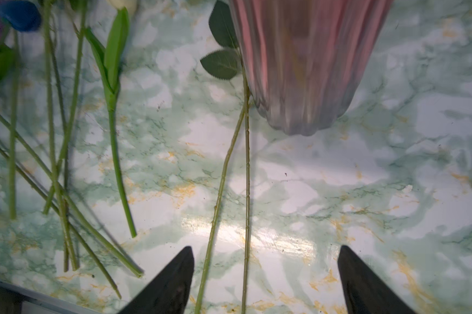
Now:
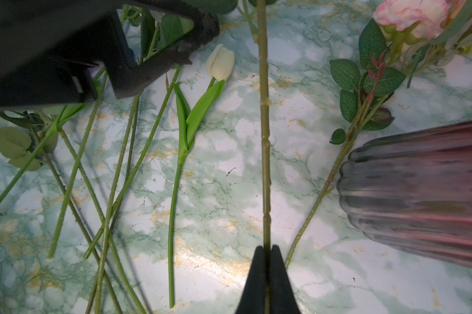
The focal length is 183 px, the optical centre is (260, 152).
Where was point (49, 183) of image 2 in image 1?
out of view
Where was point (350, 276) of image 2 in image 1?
[282, 172]
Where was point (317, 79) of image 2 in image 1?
out of view
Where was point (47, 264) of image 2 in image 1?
[20, 230]
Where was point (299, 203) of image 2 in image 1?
[229, 118]
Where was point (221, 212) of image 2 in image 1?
[159, 146]
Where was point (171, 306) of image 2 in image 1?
[134, 236]
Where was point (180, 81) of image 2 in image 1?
[92, 26]
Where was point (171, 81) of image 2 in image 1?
[80, 27]
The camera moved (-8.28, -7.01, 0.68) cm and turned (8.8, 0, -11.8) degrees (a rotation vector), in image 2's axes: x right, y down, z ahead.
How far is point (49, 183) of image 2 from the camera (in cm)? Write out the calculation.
In image 1: out of view, so can't triangulate
Depth ≈ 27.4 cm
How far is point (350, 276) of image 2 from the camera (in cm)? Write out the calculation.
In image 1: (282, 172)
Lens distortion: small, but non-square pixels can throw off triangulation
Depth ≈ 20.5 cm
